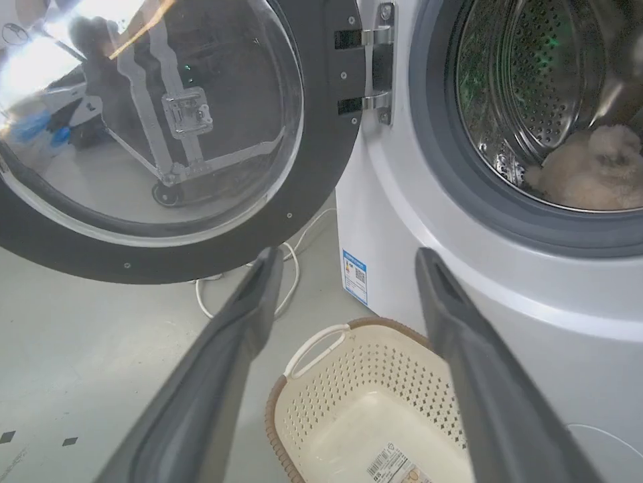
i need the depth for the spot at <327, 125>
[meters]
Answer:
0.410 meters.
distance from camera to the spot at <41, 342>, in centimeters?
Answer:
73.6 centimeters.
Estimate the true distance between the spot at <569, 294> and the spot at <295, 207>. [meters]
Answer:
0.338 meters.
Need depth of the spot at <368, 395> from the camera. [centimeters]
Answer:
54.9 centimeters.
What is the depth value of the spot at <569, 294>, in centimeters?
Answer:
33.4 centimeters.
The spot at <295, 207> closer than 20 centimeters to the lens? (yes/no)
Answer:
No.
